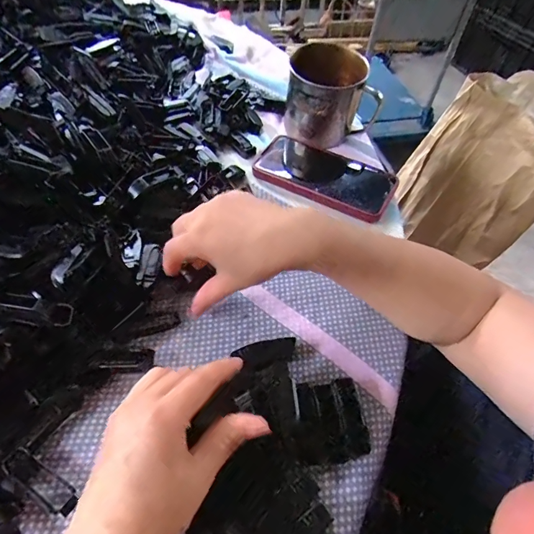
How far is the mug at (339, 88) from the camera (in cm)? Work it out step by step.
Edge pixels: (329, 42), (329, 148)
Actual span across the view ≈ 13.2 cm
Span in the image = 148 − 42 = 106 px
Focal length ≈ 400 px
Depth = focal length × actual span ÷ span in the image = 400 × 13.2 ÷ 106 = 49.8 cm
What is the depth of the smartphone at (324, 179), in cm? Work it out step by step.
Edge pixels: (260, 154), (389, 202)
Actual span across the view ≈ 15.8 cm
Span in the image = √((389 − 260)² + (202 − 154)²) = 138 px
Depth = focal length × actual span ÷ span in the image = 400 × 15.8 ÷ 138 = 45.8 cm
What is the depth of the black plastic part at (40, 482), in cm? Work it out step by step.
Edge pixels: (8, 456), (72, 510)
Actual span across the view ≈ 5.5 cm
Span in the image = √((72 − 8)² + (510 − 456)²) = 84 px
Depth = focal length × actual span ÷ span in the image = 400 × 5.5 ÷ 84 = 26.2 cm
